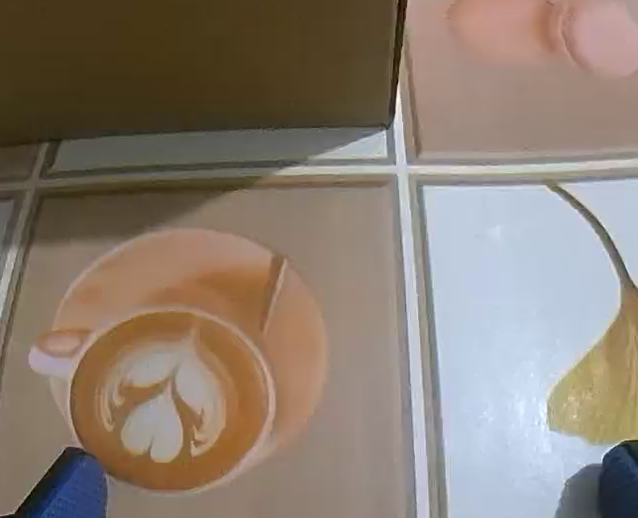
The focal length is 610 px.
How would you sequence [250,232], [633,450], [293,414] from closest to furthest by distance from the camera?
[633,450] → [293,414] → [250,232]

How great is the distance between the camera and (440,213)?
138 millimetres

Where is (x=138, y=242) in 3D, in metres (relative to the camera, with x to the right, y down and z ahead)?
(-0.043, -0.004, 0.139)

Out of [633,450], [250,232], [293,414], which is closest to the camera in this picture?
[633,450]

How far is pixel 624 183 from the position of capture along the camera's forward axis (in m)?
0.13

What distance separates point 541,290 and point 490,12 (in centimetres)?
9.4

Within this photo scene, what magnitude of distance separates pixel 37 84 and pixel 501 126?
11.7 centimetres

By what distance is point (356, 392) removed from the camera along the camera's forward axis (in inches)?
4.69

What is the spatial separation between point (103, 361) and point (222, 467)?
0.116 ft

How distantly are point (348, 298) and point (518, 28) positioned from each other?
0.329 feet

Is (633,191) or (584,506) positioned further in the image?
(633,191)

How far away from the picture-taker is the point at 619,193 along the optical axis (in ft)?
0.44

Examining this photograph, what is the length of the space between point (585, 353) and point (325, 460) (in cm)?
5.8

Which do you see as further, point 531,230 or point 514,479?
point 531,230

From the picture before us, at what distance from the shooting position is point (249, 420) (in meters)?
0.12

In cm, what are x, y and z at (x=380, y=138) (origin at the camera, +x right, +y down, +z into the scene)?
(1.5, -3.0, 15.1)

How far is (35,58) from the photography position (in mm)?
127

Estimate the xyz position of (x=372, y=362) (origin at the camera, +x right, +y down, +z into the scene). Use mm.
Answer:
(11, 21, 122)

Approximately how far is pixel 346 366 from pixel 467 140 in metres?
0.07

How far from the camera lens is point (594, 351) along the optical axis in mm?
116

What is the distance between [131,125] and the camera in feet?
0.50

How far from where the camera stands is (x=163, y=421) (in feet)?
0.39
